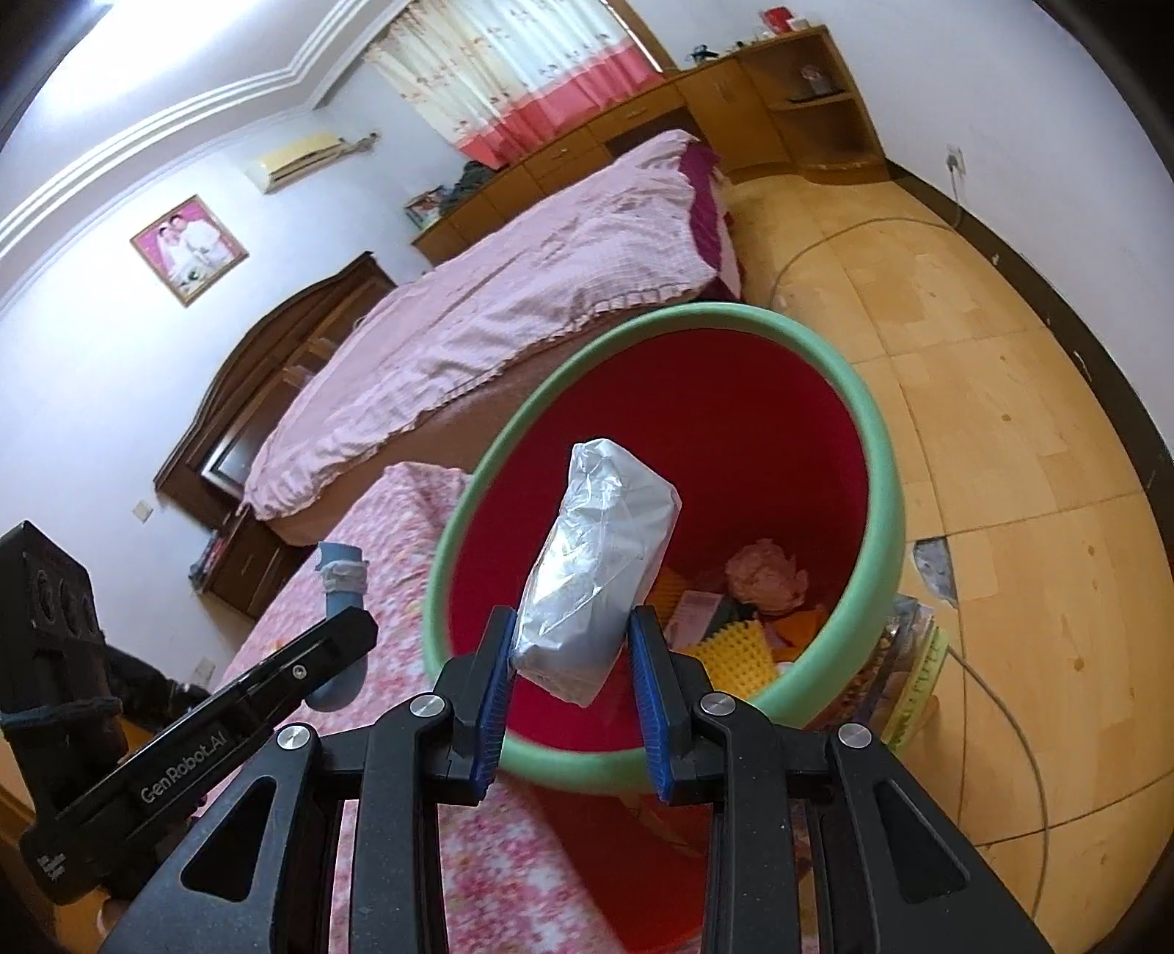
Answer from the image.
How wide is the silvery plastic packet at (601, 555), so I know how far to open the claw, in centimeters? 3.1 cm
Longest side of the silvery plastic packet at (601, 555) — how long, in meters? 0.068 m
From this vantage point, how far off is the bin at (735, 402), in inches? 10.2 in
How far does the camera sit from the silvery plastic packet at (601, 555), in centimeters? 11.6 cm
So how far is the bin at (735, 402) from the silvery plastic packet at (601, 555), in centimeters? 18.5 cm
